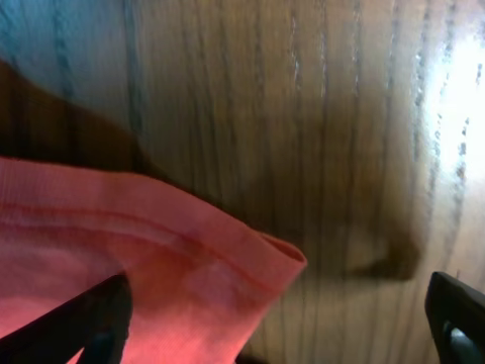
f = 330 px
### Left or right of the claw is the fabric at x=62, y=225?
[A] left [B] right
A

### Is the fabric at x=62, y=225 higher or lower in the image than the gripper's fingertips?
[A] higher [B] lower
A

